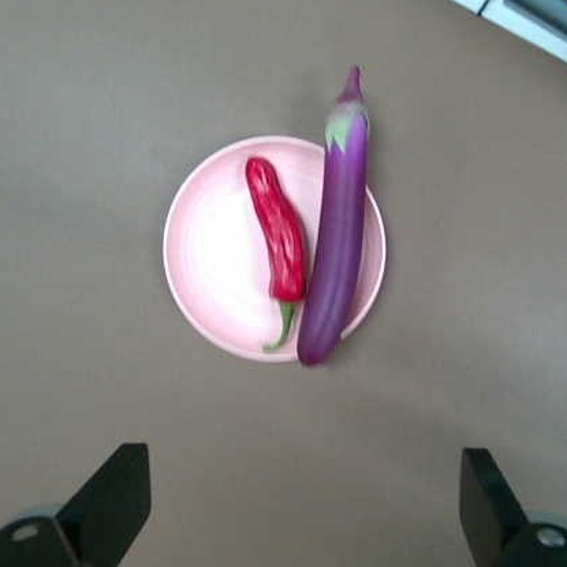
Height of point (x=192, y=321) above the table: 20 mm
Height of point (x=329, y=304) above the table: 56 mm
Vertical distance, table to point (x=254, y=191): 29 mm
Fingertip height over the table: 335 mm
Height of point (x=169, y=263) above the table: 21 mm
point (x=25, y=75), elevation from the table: 0 mm
